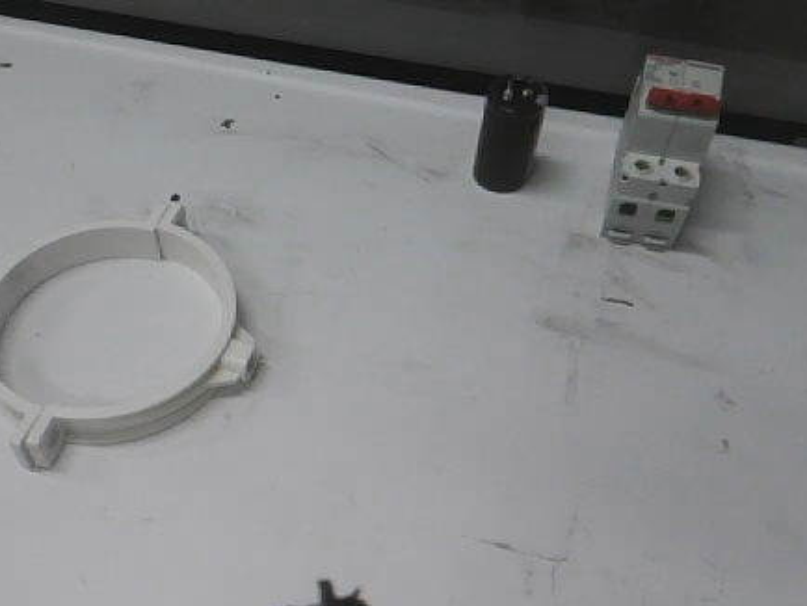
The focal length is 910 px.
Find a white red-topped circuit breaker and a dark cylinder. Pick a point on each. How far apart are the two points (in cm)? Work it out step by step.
White red-topped circuit breaker: at (670, 125), depth ≈ 41.8 cm
Dark cylinder: at (517, 101), depth ≈ 44.6 cm
Difference across the image ≈ 6.6 cm
Depth difference = 44.6 − 41.8 = 2.8 cm
Total distance = √(difference across the image² + depth difference²) = √(6.6² + 2.8²) = 7.2 cm
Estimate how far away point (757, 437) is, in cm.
39.7
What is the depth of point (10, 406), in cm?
39.7
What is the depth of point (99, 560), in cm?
37.4
